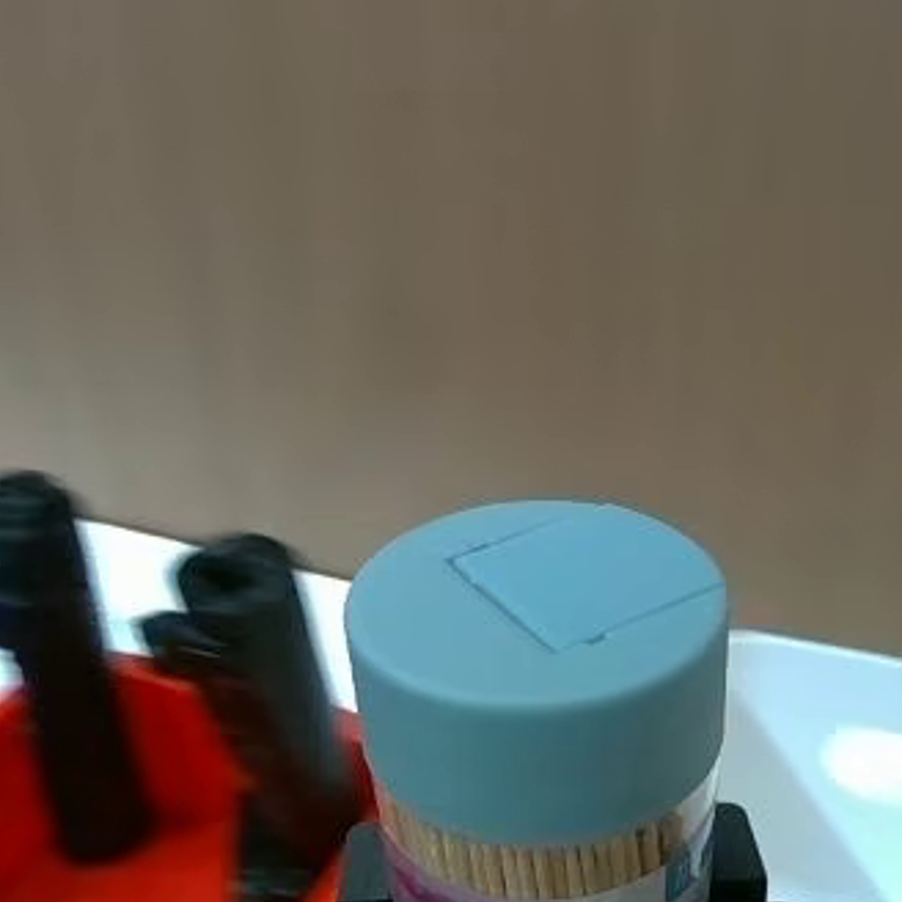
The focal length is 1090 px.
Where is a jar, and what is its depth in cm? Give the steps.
Position in the image: (537, 639)
Endpoints: (380, 805), (714, 773)
Size in the image = √((714 − 380)² + (805 − 773)²) = 336 px
Real size ≈ 4.0 cm
Distance from the camera = focal length × real size ÷ size in the image = 1090 × 4.0 ÷ 336 = 13.0 cm
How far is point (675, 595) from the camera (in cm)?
12.8
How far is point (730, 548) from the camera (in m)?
0.52
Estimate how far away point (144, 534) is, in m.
0.67
